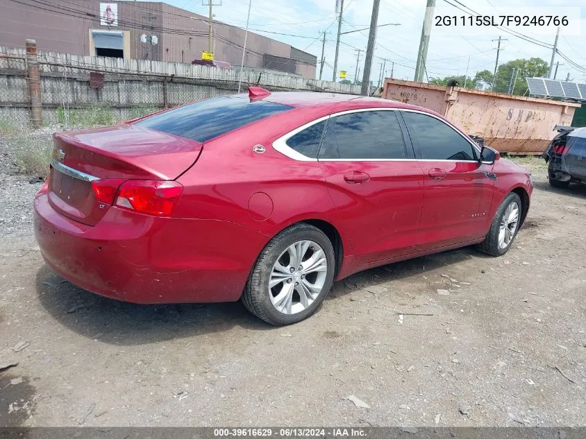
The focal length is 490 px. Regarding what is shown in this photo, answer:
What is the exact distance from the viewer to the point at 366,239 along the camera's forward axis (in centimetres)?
384

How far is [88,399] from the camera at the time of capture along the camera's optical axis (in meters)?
2.60

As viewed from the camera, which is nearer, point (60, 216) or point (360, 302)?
point (60, 216)

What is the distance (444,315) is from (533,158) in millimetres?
13231

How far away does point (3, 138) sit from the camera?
9.22 metres

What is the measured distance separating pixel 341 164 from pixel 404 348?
1379mm

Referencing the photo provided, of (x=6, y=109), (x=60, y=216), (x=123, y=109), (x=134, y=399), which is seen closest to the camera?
(x=134, y=399)

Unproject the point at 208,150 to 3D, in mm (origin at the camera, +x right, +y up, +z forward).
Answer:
(-524, 427, 3036)

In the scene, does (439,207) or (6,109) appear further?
(6,109)

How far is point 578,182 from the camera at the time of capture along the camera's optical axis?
9.64 meters

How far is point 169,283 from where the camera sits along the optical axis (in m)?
2.90

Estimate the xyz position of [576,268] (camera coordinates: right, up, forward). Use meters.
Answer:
(3.09, -0.53, 5.31)

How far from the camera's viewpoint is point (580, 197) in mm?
9738

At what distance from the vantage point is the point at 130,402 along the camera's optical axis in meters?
2.60

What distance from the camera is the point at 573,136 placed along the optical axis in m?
9.60

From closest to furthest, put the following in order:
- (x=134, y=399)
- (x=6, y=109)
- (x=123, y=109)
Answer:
(x=134, y=399) → (x=6, y=109) → (x=123, y=109)

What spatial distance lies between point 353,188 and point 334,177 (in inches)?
8.4

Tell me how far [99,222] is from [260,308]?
1.17 m

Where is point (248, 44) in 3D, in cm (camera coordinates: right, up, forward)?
(-556, 2216, 6166)

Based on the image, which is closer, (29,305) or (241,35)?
(29,305)

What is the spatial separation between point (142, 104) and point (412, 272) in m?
13.6

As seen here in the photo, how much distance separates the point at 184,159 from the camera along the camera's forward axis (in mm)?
2901

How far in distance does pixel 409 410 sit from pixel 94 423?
166cm
